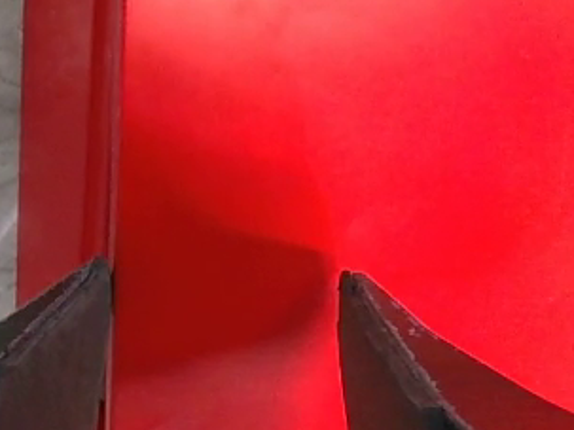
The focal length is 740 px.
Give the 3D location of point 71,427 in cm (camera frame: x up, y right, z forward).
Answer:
(-3.4, -3.5, 11.9)

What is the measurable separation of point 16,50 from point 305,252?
0.11 metres

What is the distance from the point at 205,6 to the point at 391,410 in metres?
0.08

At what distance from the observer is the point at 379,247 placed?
160mm

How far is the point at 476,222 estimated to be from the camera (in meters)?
0.16

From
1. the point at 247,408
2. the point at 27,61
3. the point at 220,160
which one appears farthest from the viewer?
the point at 27,61

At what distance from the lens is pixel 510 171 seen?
6.40 inches

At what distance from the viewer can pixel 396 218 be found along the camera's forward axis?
159mm

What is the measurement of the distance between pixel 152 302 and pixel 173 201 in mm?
21

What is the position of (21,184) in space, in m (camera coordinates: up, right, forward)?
(0.009, -0.082, 0.225)

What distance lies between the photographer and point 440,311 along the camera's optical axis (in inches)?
6.70

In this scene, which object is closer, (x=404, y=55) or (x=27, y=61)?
(x=404, y=55)

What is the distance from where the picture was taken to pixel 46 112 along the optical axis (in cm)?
20.3

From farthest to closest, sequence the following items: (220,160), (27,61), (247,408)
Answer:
(27,61), (247,408), (220,160)

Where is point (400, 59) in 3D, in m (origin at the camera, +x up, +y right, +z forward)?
(0.031, 0.022, 0.147)

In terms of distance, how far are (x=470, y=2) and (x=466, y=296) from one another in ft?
0.21

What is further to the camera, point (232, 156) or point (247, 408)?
point (247, 408)

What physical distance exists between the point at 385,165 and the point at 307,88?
0.079 ft

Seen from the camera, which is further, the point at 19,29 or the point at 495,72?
the point at 19,29

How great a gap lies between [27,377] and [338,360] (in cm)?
8.5

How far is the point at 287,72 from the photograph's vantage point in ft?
0.46

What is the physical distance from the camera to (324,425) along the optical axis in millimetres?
173

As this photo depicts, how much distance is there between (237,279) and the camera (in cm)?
15.2
